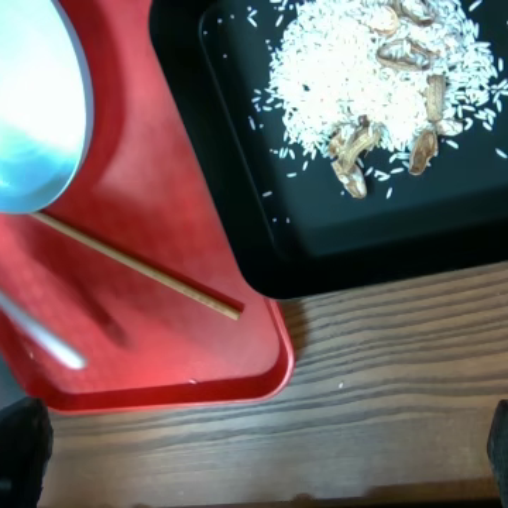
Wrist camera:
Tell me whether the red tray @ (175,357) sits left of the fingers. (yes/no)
yes
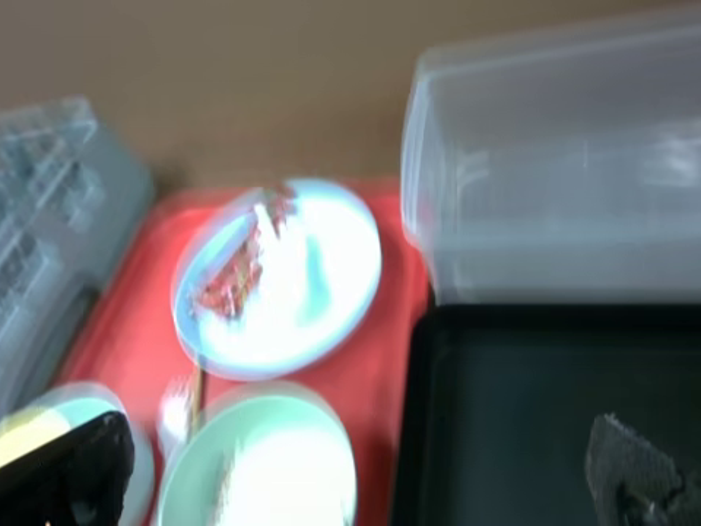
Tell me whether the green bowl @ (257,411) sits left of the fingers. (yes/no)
yes
